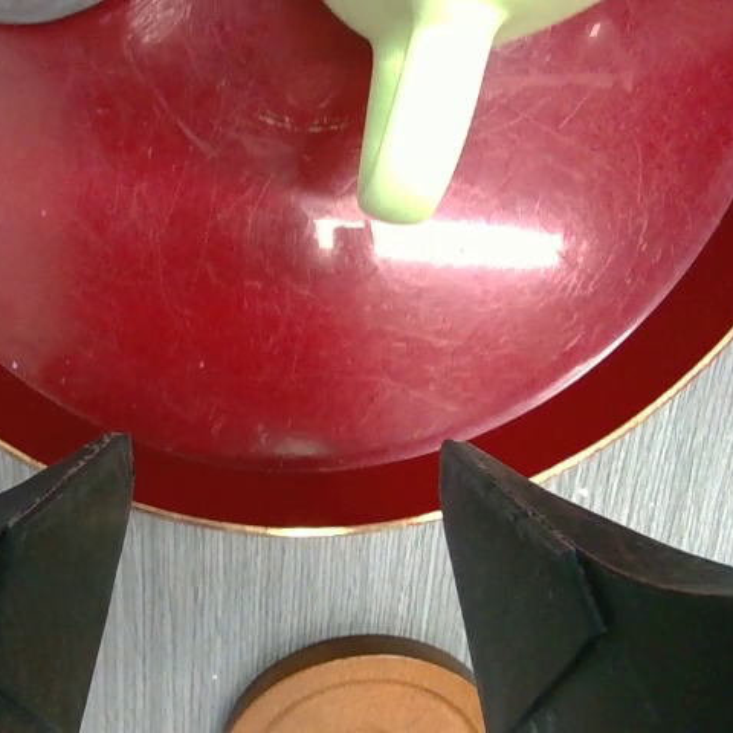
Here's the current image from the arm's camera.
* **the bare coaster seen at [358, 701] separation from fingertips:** 13.4 centimetres
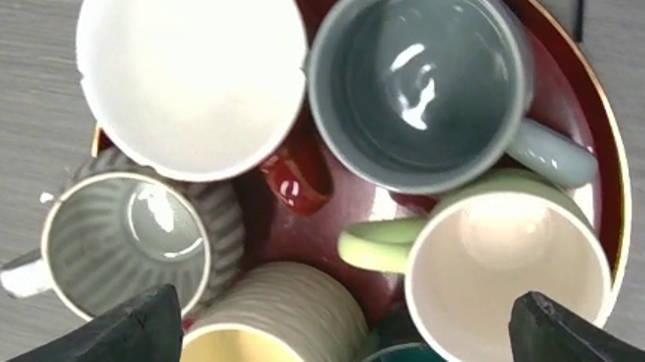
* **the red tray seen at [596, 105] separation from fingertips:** 21.8 centimetres
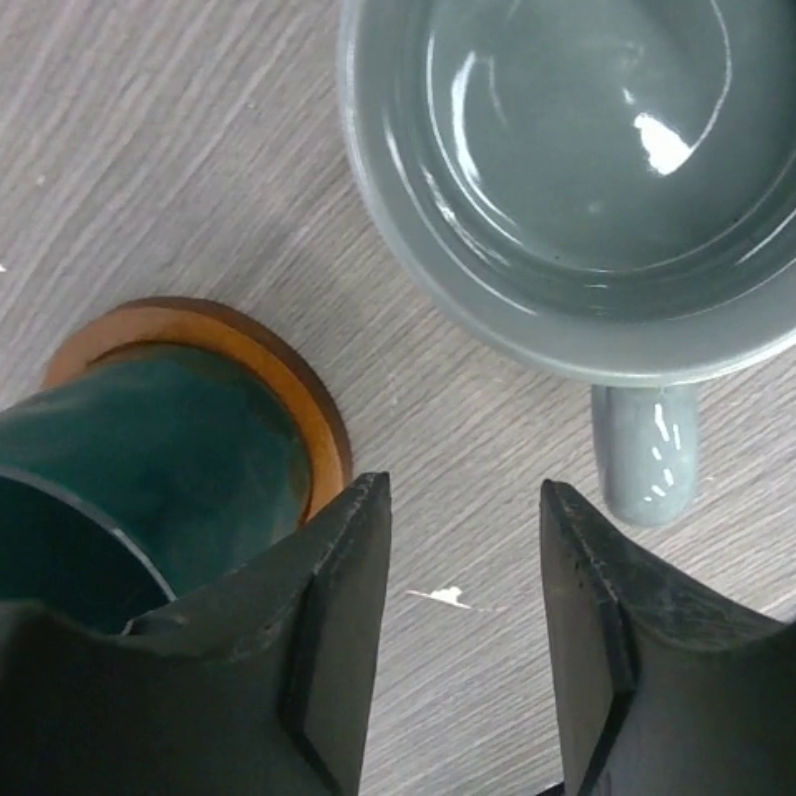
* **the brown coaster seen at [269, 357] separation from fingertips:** 10.1 centimetres
